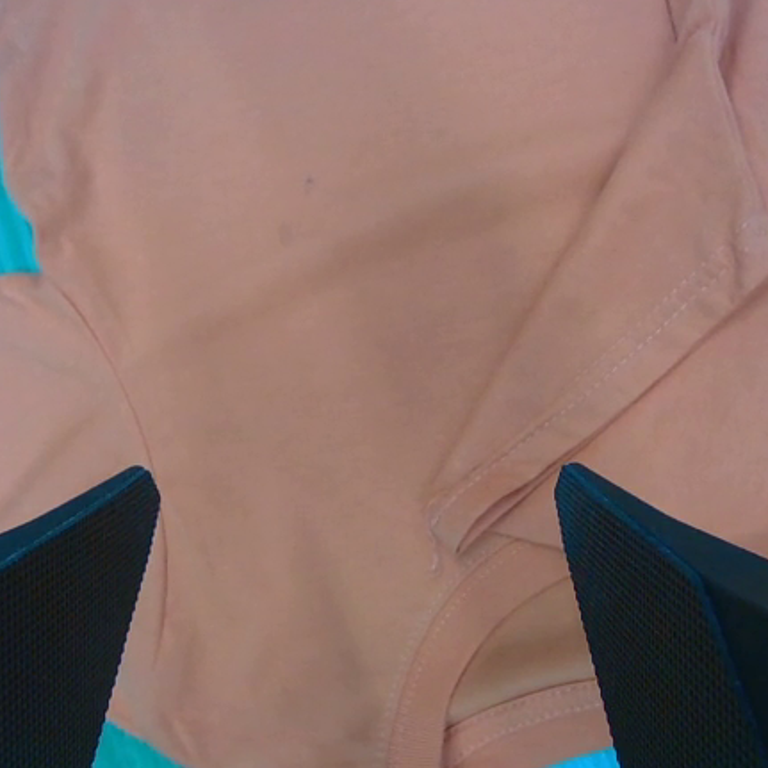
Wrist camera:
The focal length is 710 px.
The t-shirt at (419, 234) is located 13.9 centimeters from the end effector's fingertips.
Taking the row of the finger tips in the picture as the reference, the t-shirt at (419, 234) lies above it.
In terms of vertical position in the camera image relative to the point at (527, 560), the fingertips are further up.
